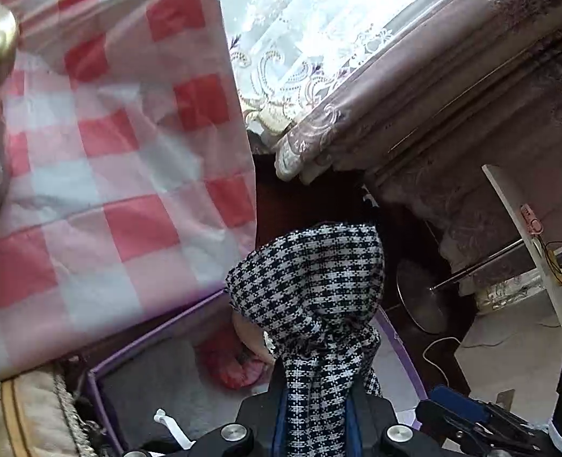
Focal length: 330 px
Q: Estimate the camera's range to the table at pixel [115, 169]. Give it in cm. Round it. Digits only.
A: 28
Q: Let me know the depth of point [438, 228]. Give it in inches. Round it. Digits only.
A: 67
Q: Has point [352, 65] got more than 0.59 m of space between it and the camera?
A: yes
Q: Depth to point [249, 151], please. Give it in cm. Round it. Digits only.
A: 35
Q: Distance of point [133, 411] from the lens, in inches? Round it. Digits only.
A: 9
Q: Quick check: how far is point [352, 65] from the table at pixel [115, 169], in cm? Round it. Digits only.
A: 100
